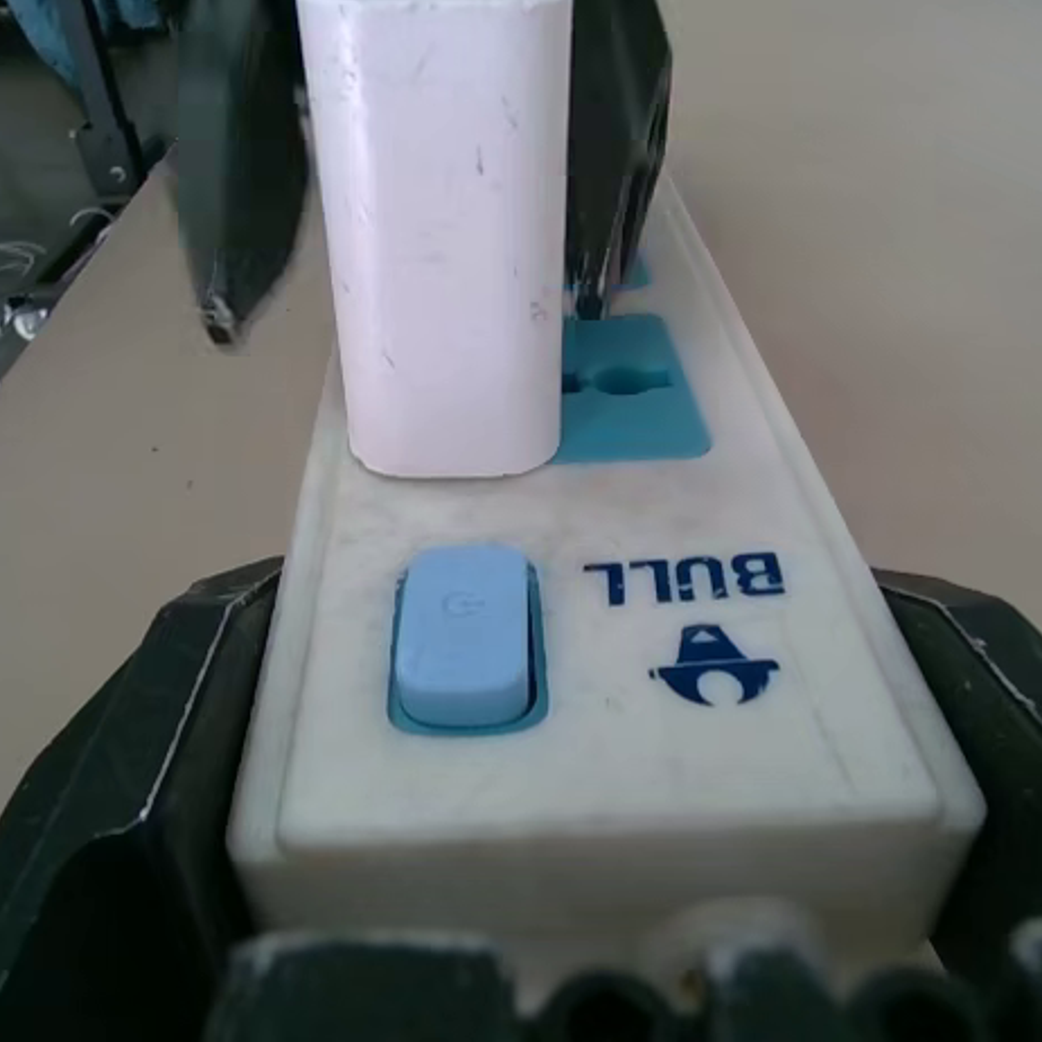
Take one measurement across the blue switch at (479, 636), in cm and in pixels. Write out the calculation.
True size ≈ 1.1 cm
Opposite edges: (395, 636), (528, 636)
Apparent size = 528 - 395 = 133 px
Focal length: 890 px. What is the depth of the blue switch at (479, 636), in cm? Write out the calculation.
Depth = focal length * true size / apparent size = 890 * 1.1 / 133 = 7.4 cm
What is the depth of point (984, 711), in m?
0.07
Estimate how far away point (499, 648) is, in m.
0.07
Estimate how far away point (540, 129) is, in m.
0.07
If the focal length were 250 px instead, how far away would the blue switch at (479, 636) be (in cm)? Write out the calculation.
Depth = focal length * true size / apparent size = 250 * 1.1 / 133 = 2.1 cm
